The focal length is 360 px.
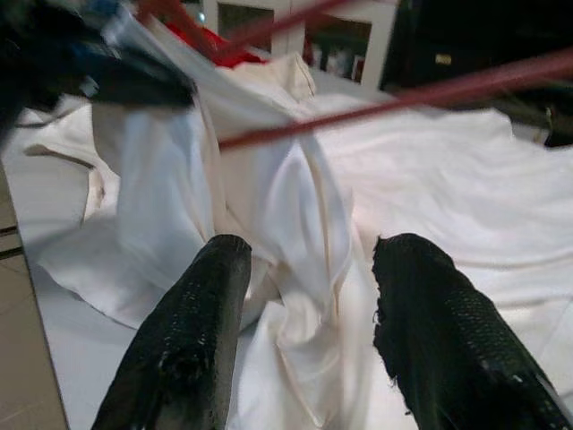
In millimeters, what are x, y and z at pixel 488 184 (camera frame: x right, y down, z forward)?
(239, -33, 423)

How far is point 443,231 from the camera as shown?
1.072ft

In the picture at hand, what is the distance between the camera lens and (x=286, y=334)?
0.213m

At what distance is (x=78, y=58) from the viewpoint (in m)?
0.153

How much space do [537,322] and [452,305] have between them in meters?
0.238

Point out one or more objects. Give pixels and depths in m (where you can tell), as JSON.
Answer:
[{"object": "hanging cloth", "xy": [286, 196], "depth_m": 0.209}, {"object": "hanger", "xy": [430, 94]}]

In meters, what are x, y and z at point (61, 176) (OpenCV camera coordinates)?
(-0.218, -0.035, 0.349)

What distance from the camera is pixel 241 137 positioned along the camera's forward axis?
8.19 inches

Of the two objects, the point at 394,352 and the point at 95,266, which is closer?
the point at 394,352

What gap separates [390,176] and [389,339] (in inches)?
11.63

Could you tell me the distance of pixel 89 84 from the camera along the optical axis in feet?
0.532

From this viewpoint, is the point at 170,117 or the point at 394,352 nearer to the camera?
the point at 394,352

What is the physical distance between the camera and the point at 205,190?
19.6 cm

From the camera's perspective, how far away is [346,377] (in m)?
0.199

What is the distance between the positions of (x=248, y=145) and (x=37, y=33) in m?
0.107

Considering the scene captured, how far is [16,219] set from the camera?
0.293 meters

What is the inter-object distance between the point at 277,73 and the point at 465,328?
631 millimetres

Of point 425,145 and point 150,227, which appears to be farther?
point 425,145
